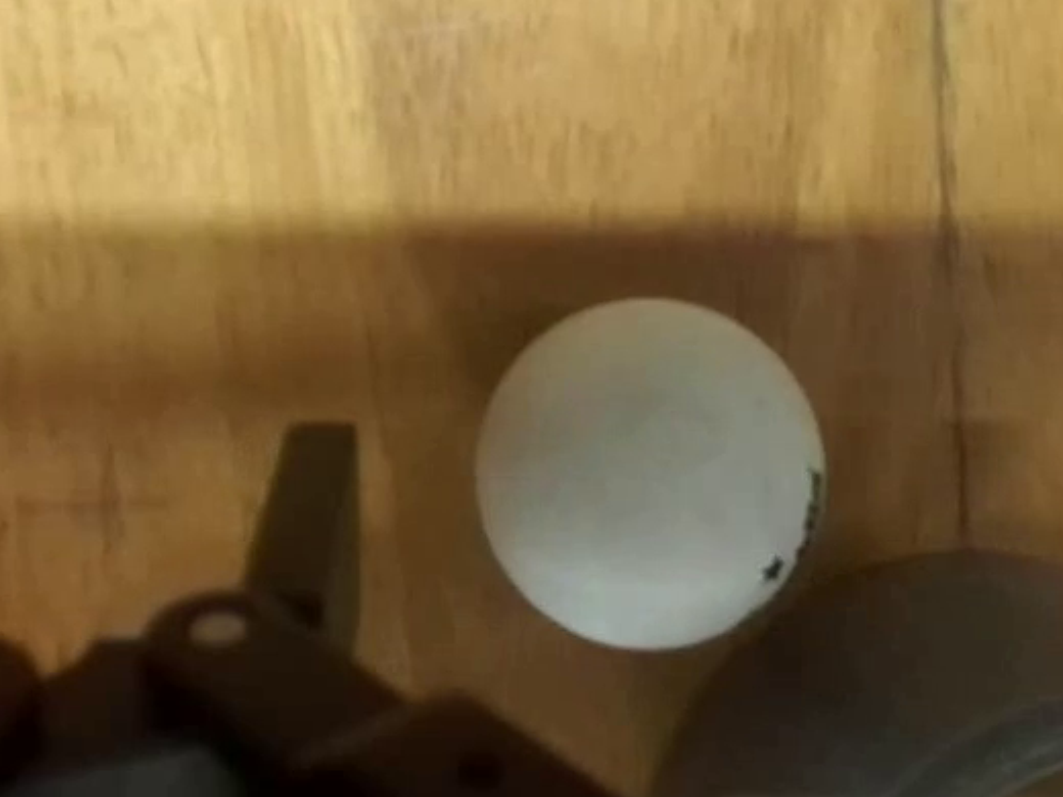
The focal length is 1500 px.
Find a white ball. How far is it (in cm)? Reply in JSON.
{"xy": [651, 464], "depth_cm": 15.8}
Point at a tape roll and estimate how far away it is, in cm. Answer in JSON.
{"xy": [969, 669], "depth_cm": 16.7}
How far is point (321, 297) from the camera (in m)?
0.188
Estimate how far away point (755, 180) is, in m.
0.193
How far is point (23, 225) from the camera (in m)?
0.183
